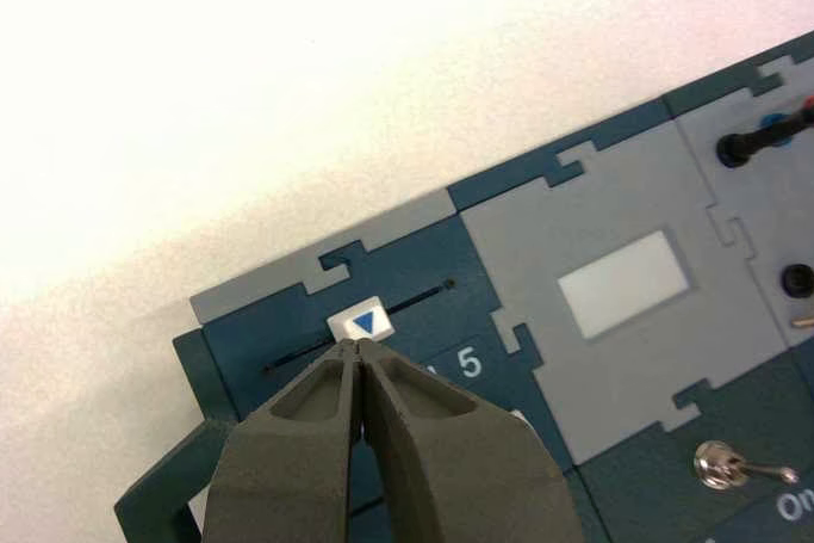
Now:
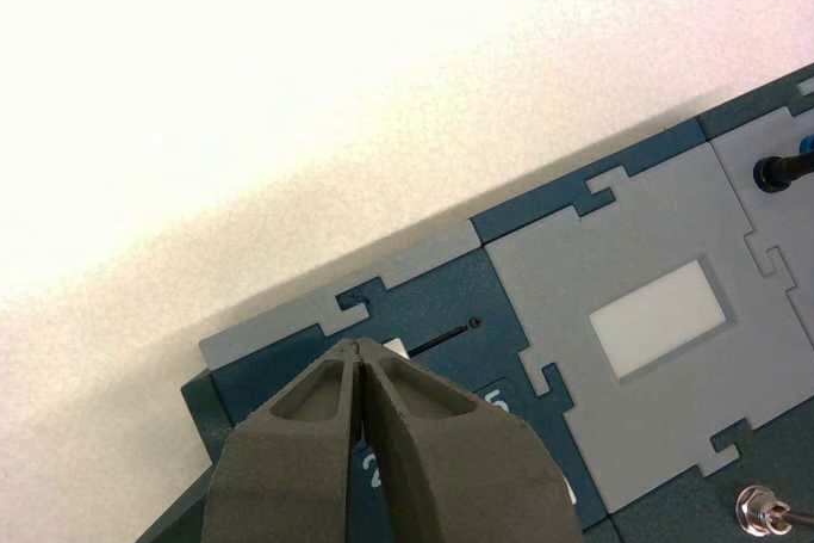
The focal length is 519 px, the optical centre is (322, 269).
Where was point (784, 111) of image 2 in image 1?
[745, 92]
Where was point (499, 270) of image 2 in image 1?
[473, 235]
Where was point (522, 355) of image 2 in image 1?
[494, 315]
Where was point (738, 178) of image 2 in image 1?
[701, 153]
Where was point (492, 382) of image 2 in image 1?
[466, 340]
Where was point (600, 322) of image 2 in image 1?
[568, 286]
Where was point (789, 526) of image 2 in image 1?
[746, 478]
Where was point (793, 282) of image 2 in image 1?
[752, 251]
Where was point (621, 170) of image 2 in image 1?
[590, 144]
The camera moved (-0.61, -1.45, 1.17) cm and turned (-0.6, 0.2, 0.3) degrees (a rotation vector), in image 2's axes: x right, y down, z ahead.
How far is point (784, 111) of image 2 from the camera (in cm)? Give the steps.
Match in image 1: (745, 92)
Lens distortion: small
Corrected for the turn = (745, 92) rotated by (0.6, -0.2, -0.3) degrees = (743, 84)
Shift in x = 743 - 784 = -41 px
Pixels from centre = 743 - 322 = 421 px
Depth = (focal length * move right - pixels from centre * move ahead) / shift = (519 * (-0.61) - 421 * 1.17) / (-41) = (-316.59 - 492.57) / (-41) = -809.16 / (-41) = 19.7 cm
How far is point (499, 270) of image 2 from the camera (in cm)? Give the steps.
Match in image 1: (473, 235)
Lens distortion: small
Corrected for the turn = (473, 235) rotated by (0.6, -0.2, -0.3) degrees = (471, 229)
Shift in y = 229 - 270 = -41 px
Pixels from centre = 229 - 269 = -40 px
Depth = (focal length * move down - pixels from centre * move ahead) / shift = (519 * (-1.45) - (-40) * 1.17) / (-41) = (-752.55 - (-46.8)) / (-41) = -705.75 / (-41) = 17.2 cm
